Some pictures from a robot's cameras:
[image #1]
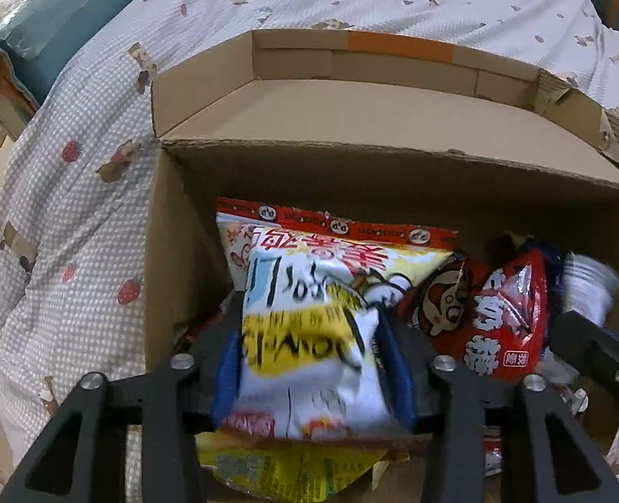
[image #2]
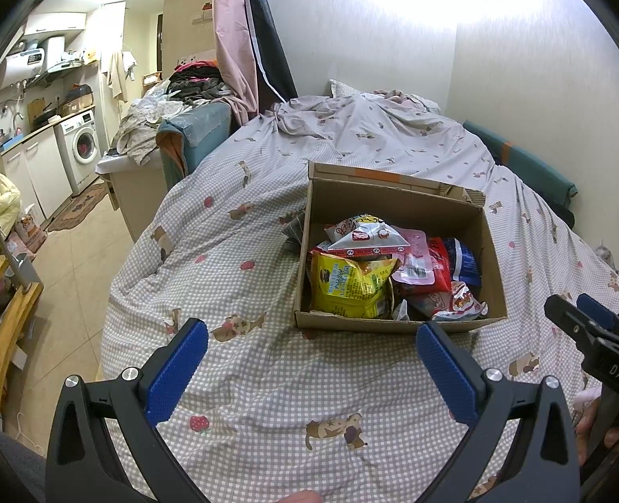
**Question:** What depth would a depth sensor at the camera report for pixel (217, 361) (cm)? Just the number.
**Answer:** 25.6

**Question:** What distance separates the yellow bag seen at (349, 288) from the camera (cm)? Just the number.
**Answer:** 25.3

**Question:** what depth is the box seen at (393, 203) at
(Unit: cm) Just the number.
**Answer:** 34.3

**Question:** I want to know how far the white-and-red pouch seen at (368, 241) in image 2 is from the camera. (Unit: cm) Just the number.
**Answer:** 28.3

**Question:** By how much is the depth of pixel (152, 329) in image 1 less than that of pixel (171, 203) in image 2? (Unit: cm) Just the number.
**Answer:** 29.5

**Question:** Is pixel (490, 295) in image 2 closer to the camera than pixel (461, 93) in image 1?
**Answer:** no

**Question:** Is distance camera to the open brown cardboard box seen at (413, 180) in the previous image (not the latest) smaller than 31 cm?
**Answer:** yes

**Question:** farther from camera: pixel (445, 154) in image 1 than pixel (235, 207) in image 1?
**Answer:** no

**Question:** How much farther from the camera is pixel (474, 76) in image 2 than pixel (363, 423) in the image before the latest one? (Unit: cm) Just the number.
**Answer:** 101.1

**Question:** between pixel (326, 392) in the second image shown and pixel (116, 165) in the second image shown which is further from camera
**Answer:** pixel (116, 165) in the second image shown

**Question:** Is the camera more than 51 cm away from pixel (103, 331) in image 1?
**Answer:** no

